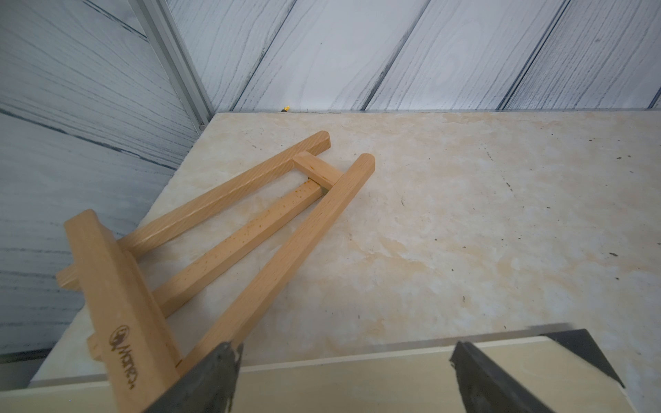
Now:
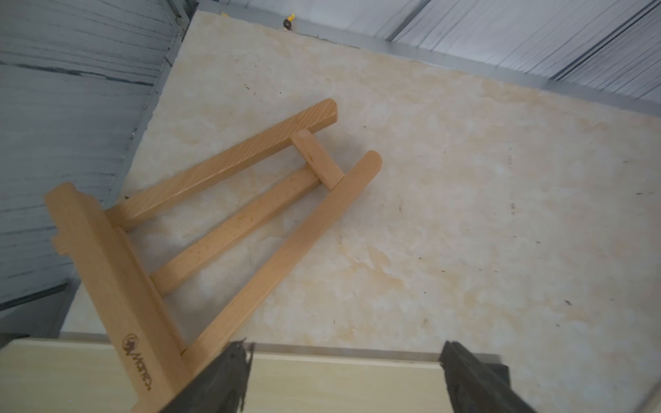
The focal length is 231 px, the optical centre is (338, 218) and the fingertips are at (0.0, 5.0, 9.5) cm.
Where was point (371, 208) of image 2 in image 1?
[375, 207]
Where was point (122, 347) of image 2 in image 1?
[108, 342]
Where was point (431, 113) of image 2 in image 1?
[408, 137]
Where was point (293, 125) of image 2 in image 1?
[294, 150]
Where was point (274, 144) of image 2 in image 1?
[279, 165]
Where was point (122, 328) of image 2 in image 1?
[113, 321]
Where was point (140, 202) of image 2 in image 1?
[153, 227]
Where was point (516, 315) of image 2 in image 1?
[563, 276]
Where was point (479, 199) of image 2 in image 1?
[475, 184]
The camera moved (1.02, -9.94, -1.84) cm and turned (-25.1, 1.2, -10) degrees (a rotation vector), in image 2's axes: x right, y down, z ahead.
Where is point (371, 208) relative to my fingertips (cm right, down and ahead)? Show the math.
Same point in image 1: (375, 207)
Lens distortion: small
With the camera's turn undone = (375, 207) rotated by (25.1, -1.2, 10) degrees = (385, 104)
Disparity in y = 104 - 208 = -104 px
Pixels from centre = 104 - 218 = -114 px
Depth = (focal length * move down - pixels from centre * move ahead) / disparity = (231 * (-9.94) - (-114) * (-1.84)) / (-104) = (-2296.14 - 209.76) / (-104) = -2505.9 / (-104) = 24.1 cm
Right of the camera: about 3.5 cm
Down from the camera: about -0.9 cm
From the fingertips = (right, down, depth) - fingertips = (3.5, -0.9, 24.1) - (0.0, 5.0, 9.5) = (3.5, -5.9, 14.6) cm
If I closed now, would that point be between the fingertips? no
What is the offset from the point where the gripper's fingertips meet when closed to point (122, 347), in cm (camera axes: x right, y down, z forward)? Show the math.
Same point in image 1: (108, 342)
Lens distortion: small
With the camera's turn undone = (108, 342) rotated by (25.1, -1.2, 10) degrees = (111, 195)
Disparity in y = 195 - 347 = -152 px
Pixels from centre = 195 - 218 = -23 px
Depth = (focal length * move down - pixels from centre * move ahead) / disparity = (231 * (-9.94) - (-23) * (-1.84)) / (-152) = (-2296.14 - 42.32) / (-152) = -2338.46 / (-152) = 15.4 cm
Right of the camera: about -14.5 cm
Down from the camera: about 8.0 cm
From the fingertips = (right, down, depth) - fingertips = (-14.5, 8.0, 15.4) - (0.0, 5.0, 9.5) = (-14.5, 3.0, 5.9) cm
If I closed now, would that point be between the fingertips? no
